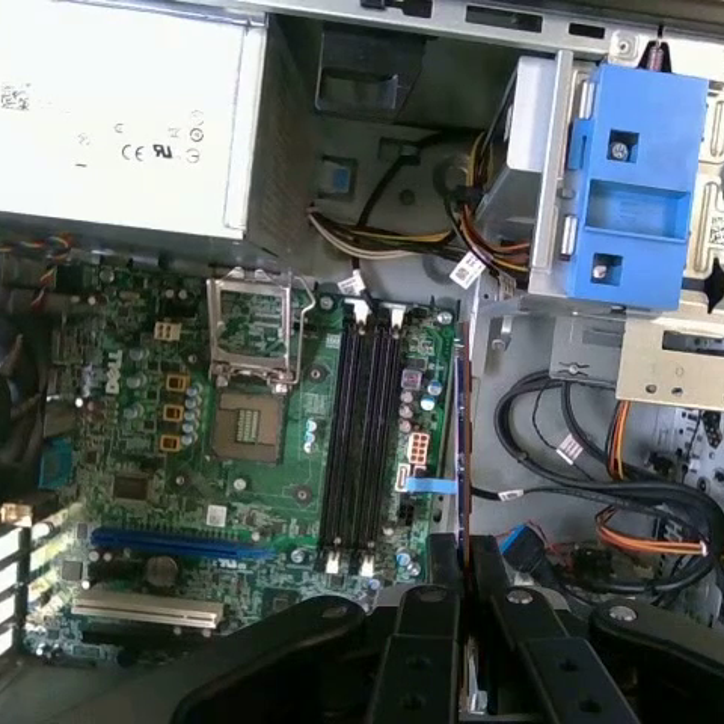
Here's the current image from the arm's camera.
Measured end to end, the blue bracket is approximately 82 millimeters.
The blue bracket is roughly 45 millimeters across.
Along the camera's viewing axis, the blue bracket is 209 millimeters out.
